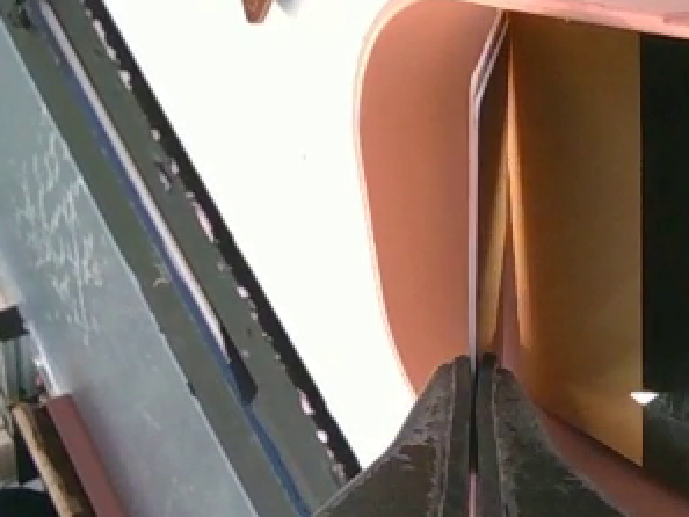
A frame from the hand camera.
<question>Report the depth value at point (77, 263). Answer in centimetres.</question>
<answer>63.9 cm</answer>
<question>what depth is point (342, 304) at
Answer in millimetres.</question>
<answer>335 mm</answer>
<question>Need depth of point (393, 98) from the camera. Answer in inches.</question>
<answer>7.4 in</answer>
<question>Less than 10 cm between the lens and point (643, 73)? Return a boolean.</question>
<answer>false</answer>
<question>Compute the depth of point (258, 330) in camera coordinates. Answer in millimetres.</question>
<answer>408 mm</answer>
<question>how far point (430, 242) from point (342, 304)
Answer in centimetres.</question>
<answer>13.3 cm</answer>
